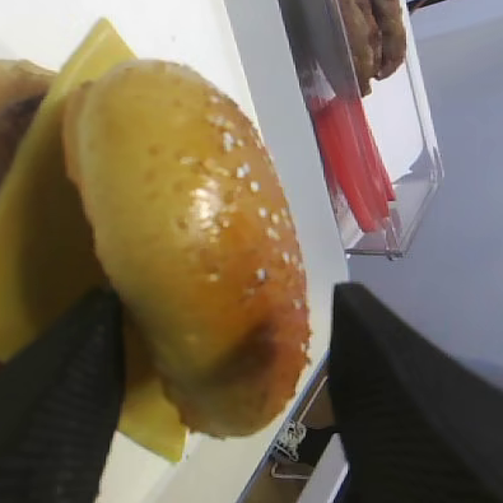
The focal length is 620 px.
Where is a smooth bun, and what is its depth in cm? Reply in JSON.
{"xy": [187, 209], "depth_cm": 10.7}
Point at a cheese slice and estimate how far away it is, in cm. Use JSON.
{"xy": [29, 264], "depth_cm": 13.4}
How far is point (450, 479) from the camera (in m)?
0.07
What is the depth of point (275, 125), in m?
0.31
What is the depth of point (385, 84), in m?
0.41
